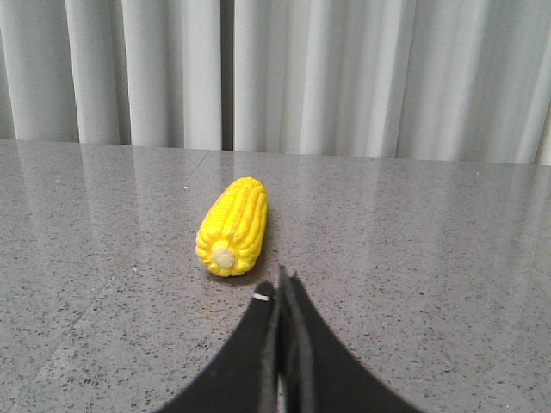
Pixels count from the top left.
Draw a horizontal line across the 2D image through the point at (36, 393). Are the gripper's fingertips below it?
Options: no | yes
no
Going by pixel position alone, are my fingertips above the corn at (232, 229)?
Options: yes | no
no
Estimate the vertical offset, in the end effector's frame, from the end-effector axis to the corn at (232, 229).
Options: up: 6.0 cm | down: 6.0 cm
down: 6.0 cm
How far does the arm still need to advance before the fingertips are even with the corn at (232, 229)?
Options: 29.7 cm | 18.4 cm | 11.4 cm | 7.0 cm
18.4 cm
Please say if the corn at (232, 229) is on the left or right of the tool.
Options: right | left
left
